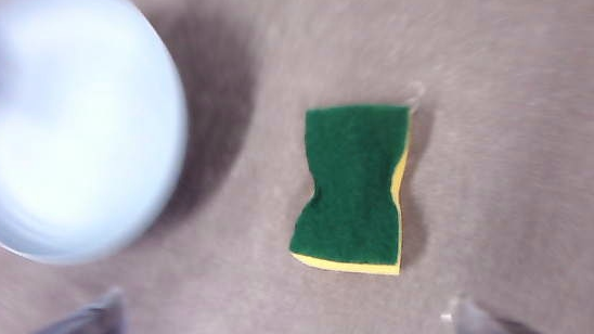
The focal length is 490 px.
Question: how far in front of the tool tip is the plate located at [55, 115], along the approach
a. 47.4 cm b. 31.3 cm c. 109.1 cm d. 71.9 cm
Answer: b

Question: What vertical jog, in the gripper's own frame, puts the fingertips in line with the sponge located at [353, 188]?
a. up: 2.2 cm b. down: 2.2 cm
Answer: b

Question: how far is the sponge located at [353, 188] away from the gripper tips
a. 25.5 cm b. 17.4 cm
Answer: b

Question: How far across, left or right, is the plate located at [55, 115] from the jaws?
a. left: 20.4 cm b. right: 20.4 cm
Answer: a

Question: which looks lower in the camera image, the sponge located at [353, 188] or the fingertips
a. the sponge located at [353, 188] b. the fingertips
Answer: b

